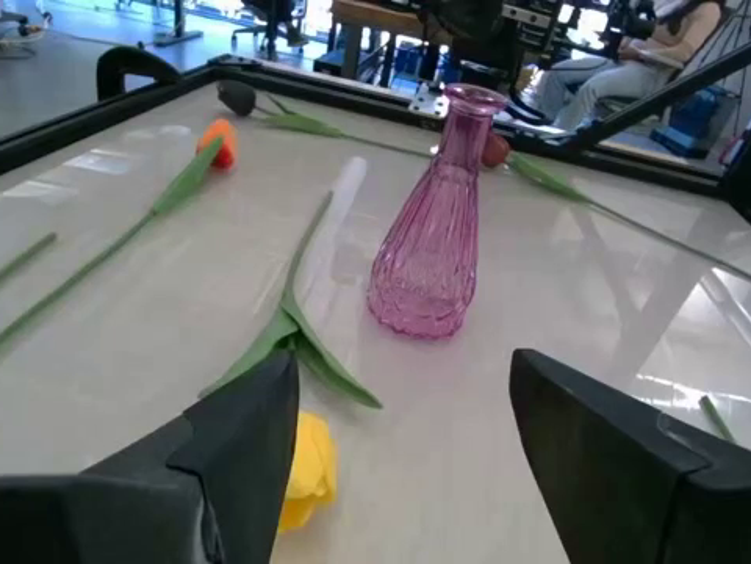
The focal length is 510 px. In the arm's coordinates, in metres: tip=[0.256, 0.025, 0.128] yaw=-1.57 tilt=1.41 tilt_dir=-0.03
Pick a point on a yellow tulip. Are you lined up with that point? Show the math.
Yellow tulip: at (310, 492)
Spot straight below the gripper: below the picture
Offset right in the picture: about -0.011 m
Offset up in the picture: about 0.046 m
Picture right, in the arm's axes = (cos(yaw), sin(yaw)) = (cos(-1.57), sin(-1.57)) = (0.001, -1.000)
Picture up, in the arm's axes = (-sin(yaw), cos(yaw)) = (1.000, 0.001)
Move = offset right * picture right + offset up * picture up = -0.011 * (0.001, -1.000) + 0.046 * (1.000, 0.001) = (0.046, 0.011) m
New position = tip + move = (0.256, 0.025) + (0.046, 0.011) = (0.302, 0.036) m
Length of the move = sqrt(0.046^2 + 0.011^2) = 0.047 m
Lined up (within 0.02 m)? 0.047 >= 0.02, so no
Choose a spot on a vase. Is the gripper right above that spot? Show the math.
Vase: at (421, 289)
Spot straight below the gripper: below the picture
Offset right in the picture: about 0.043 m
Offset up in the picture: about 0.186 m
Picture right, in the arm's axes = (cos(yaw), sin(yaw)) = (cos(-1.57), sin(-1.57)) = (0.001, -1.000)
Picture up, in the arm's axes = (-sin(yaw), cos(yaw)) = (1.000, 0.001)
Move = offset right * picture right + offset up * picture up = 0.043 * (0.001, -1.000) + 0.186 * (1.000, 0.001) = (0.186, -0.043) m
New position = tip + move = (0.256, 0.025) + (0.186, -0.043) = (0.442, -0.018) m
Length of the move = sqrt(0.186^2 + (-0.043)^2) = 0.191 m
Lined up (within 0.02 m)? 0.191 >= 0.02, so no
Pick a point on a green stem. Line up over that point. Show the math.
Green stem: at (25, 257)
Spot straight below the gripper: below the picture
Offset right in the picture: about -0.209 m
Offset up in the picture: about 0.206 m
Picture right, in the arm's axes = (cos(yaw), sin(yaw)) = (cos(-1.57), sin(-1.57)) = (0.001, -1.000)
Picture up, in the arm's axes = (-sin(yaw), cos(yaw)) = (1.000, 0.001)
Move = offset right * picture right + offset up * picture up = -0.209 * (0.001, -1.000) + 0.206 * (1.000, 0.001) = (0.206, 0.209) m
New position = tip + move = (0.256, 0.025) + (0.206, 0.209) = (0.462, 0.234) m
Length of the move = sqrt(0.206^2 + 0.209^2) = 0.293 m
Lined up before the move (within 0.02 m)? 0.293 >= 0.02, so no
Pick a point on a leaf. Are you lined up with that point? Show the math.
Leaf: at (185, 185)
Spot straight below the gripper: below the picture
Offset right in the picture: about -0.142 m
Offset up in the picture: about 0.323 m
Picture right, in the arm's axes = (cos(yaw), sin(yaw)) = (cos(-1.57), sin(-1.57)) = (0.001, -1.000)
Picture up, in the arm's axes = (-sin(yaw), cos(yaw)) = (1.000, 0.001)
Move = offset right * picture right + offset up * picture up = -0.142 * (0.001, -1.000) + 0.323 * (1.000, 0.001) = (0.323, 0.142) m
New position = tip + move = (0.256, 0.025) + (0.323, 0.142) = (0.579, 0.167) m
Length of the move = sqrt(0.323^2 + 0.142^2) = 0.353 m
Lined up (within 0.02 m)? 0.353 >= 0.02, so no
